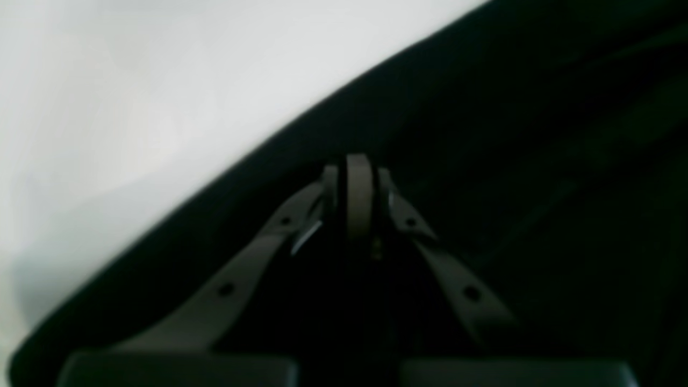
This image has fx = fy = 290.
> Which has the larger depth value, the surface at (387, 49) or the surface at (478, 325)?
The surface at (387, 49).
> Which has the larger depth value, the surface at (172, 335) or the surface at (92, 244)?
The surface at (92, 244).
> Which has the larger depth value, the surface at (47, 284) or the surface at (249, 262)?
The surface at (47, 284).
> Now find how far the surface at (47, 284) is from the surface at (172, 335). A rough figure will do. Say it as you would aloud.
Thirteen centimetres.
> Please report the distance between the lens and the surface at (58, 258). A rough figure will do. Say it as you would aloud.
Thirteen centimetres.
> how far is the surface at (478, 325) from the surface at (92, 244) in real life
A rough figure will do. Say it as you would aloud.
Sixteen centimetres.
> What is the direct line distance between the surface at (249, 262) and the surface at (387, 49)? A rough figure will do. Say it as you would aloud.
Twelve centimetres.
